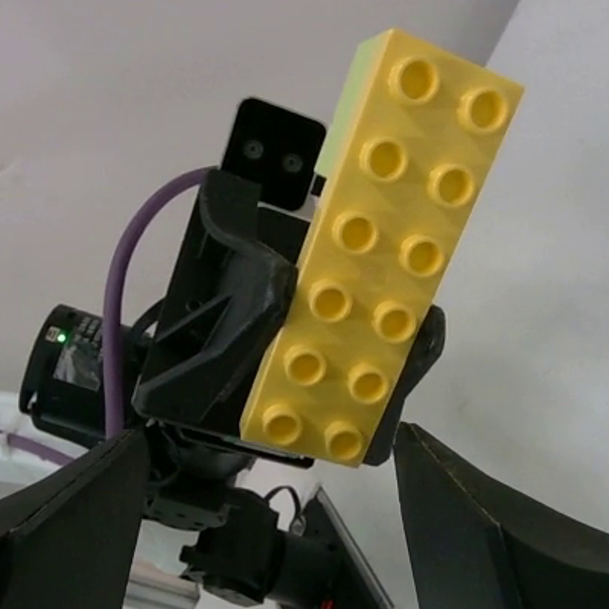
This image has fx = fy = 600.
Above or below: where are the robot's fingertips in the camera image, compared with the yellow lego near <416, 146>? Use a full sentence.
The robot's fingertips appear below the yellow lego near <416, 146> in the camera image.
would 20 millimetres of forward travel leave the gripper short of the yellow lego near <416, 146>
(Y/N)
Y
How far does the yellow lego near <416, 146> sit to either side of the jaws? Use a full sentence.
The lateral move that lines the hand up with the yellow lego near <416, 146> is 3.2 centimetres to the right.
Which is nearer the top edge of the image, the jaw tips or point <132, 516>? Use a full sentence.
The jaw tips are nearer the top of the image than point <132, 516>.
